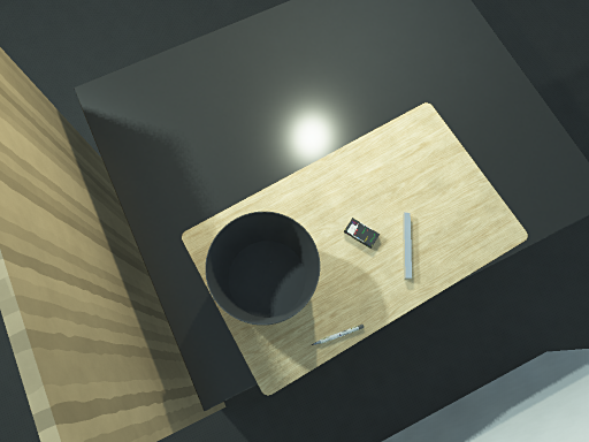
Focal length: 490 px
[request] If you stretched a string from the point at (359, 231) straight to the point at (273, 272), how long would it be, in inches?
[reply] 7.9
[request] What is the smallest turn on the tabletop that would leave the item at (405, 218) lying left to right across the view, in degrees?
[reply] 87
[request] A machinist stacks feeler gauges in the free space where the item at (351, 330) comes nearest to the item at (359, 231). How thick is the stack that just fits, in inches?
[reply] 6.2
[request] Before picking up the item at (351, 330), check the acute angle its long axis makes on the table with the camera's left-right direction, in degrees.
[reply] 20
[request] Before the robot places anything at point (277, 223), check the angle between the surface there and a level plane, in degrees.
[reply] 82
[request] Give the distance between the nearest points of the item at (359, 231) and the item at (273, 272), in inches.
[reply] 3.9
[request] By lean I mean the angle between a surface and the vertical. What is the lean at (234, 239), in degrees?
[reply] 13
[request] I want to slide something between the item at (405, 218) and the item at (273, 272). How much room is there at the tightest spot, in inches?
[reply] 7.5
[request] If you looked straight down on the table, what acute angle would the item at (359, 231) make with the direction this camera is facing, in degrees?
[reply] 56
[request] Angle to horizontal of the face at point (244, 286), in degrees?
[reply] 0
